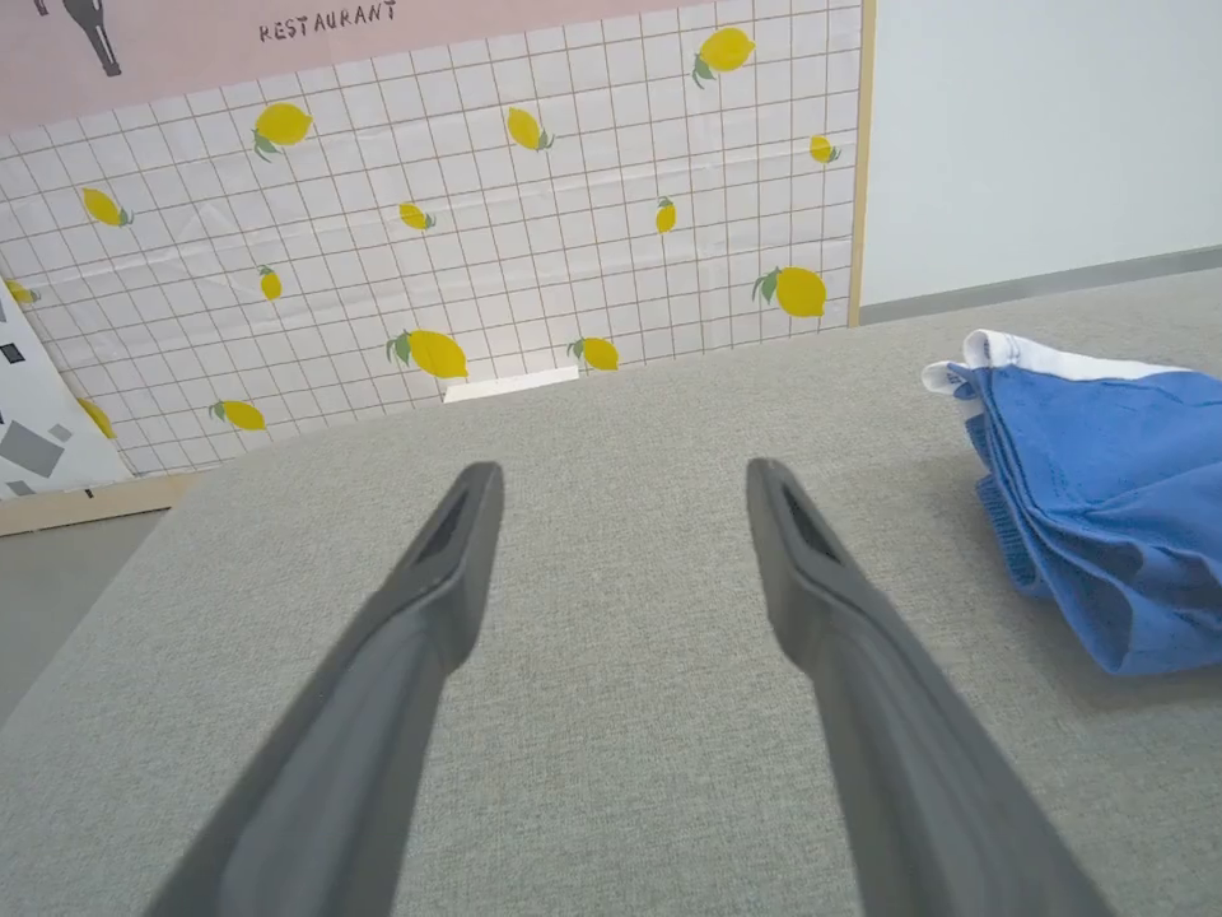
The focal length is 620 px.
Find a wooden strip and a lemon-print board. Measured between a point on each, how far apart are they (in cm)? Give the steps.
Wooden strip: pixel (863, 167), depth ≈ 90.6 cm
Lemon-print board: pixel (321, 240), depth ≈ 89.5 cm
Difference in the image plane ≈ 79.8 cm
Depth difference = 90.6 − 89.5 = 1.1 cm
Distance = √(difference in the image plane² + depth difference²) = √(79.8² + 1.1²) = 79.8 cm
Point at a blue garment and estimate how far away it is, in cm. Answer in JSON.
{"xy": [1208, 536], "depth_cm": 21.2}
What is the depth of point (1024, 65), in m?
1.000
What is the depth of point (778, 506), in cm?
10.5
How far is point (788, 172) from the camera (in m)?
0.901
